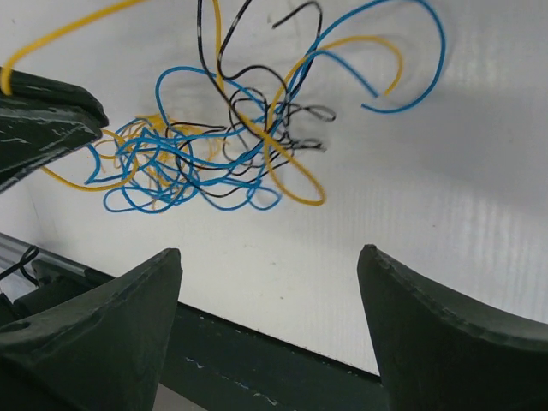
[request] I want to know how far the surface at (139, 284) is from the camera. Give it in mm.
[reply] 101 millimeters
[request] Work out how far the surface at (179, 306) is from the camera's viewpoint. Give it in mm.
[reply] 365 millimeters
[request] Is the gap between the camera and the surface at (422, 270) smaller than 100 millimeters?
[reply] no
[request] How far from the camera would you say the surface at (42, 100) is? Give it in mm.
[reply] 118 millimeters
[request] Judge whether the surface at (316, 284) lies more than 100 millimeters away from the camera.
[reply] yes
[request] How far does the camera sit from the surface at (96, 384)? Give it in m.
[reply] 0.076 meters
